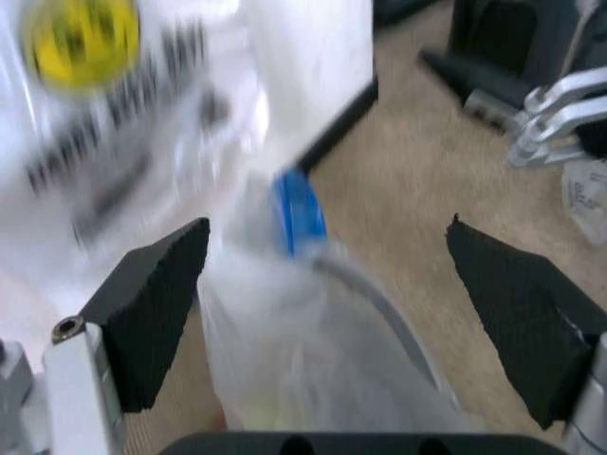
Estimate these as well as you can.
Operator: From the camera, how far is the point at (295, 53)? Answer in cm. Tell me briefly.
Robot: Relative to the camera, the point at (295, 53) sits at a depth of 53.5 cm.
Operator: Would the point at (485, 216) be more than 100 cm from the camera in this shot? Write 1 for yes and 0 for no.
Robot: 0
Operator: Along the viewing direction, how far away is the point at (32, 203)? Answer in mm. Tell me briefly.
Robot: Relative to the camera, the point at (32, 203) sits at a depth of 295 mm.
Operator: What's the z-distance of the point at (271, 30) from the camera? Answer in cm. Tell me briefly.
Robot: The point at (271, 30) is at a depth of 48.5 cm.
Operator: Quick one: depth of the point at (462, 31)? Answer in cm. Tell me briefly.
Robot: The z-distance from the camera to the point at (462, 31) is 65.1 cm.
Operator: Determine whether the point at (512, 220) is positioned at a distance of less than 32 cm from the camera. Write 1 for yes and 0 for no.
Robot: 0
